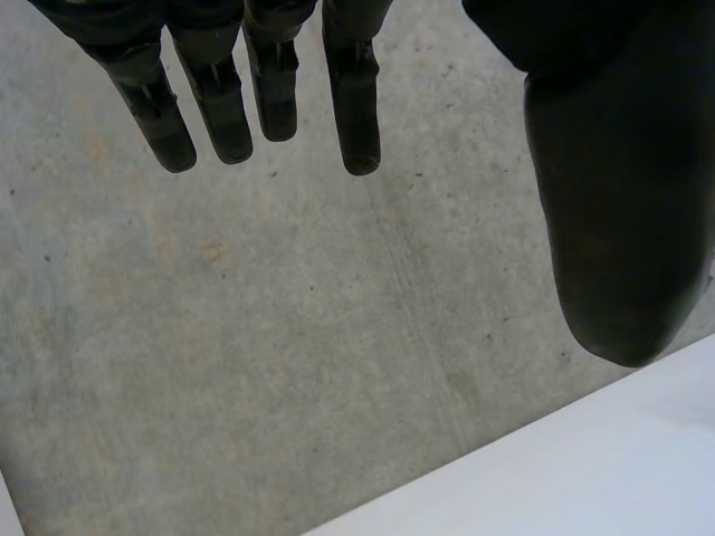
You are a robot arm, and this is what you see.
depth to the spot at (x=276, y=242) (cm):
62
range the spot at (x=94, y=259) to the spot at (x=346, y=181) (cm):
36
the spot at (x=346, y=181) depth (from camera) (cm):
64
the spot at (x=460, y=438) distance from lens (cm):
67
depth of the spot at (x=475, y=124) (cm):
69
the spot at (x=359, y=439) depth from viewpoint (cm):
63
